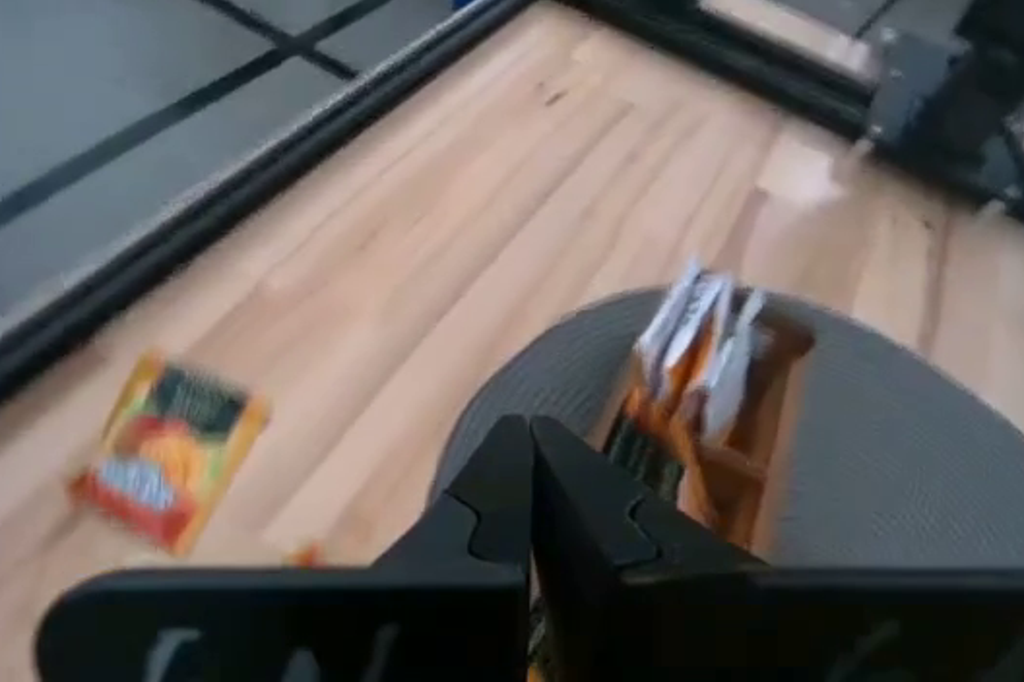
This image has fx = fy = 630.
**Tell me if the orange-red ahmad tea sachet at x=185, y=423 would slide into a 10 cm opening without touching the sides.
[a] Yes
[b] No**
[a] Yes

